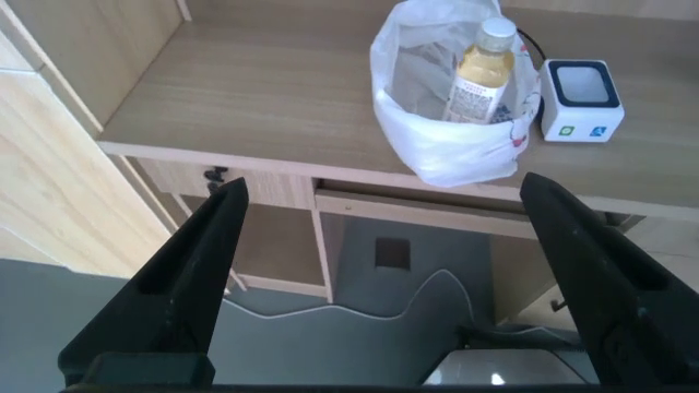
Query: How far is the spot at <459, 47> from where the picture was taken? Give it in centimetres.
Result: about 61 centimetres
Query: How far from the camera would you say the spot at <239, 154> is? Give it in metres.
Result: about 0.51 metres
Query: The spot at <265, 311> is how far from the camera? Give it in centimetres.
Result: about 109 centimetres
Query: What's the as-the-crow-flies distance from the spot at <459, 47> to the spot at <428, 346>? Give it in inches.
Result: about 31 inches
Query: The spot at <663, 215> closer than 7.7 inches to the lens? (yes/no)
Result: no
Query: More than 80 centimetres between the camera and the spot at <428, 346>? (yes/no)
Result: yes
